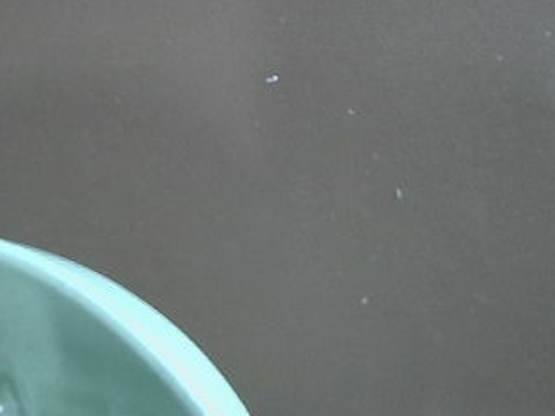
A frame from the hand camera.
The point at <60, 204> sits 211 mm from the camera.
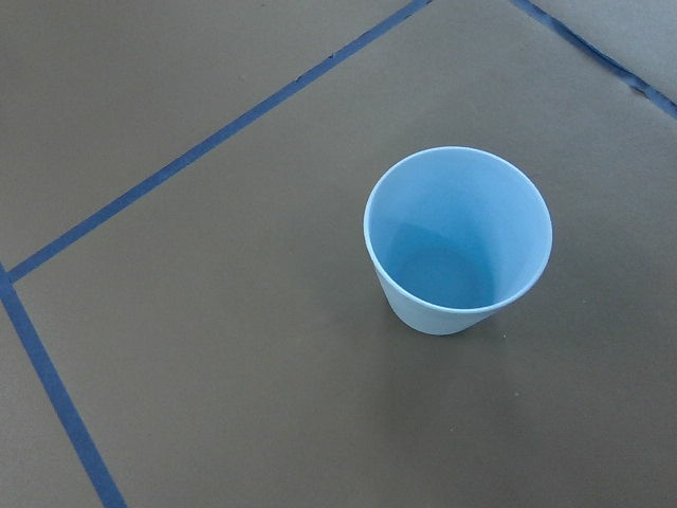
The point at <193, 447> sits 259 mm from the camera.
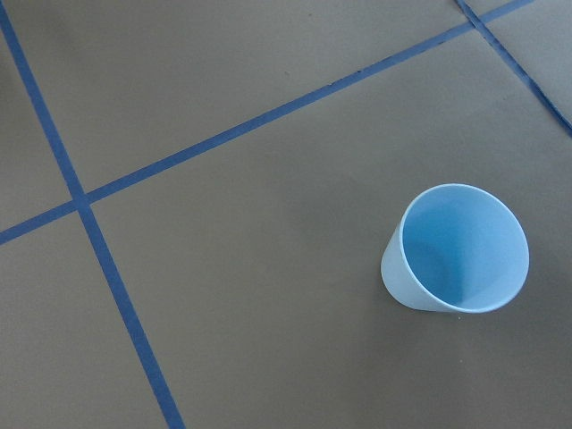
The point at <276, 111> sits 360 mm from the camera.
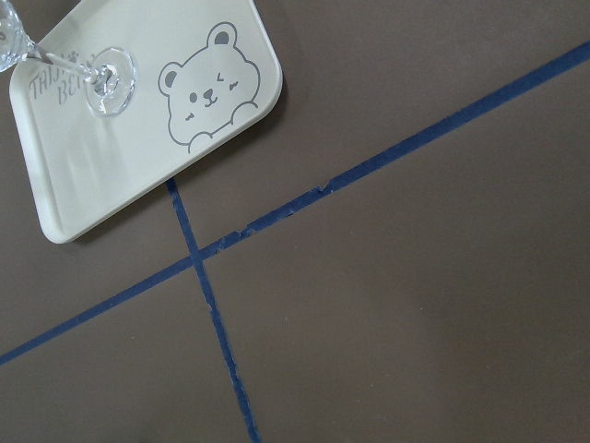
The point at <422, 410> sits 287 mm from the camera.
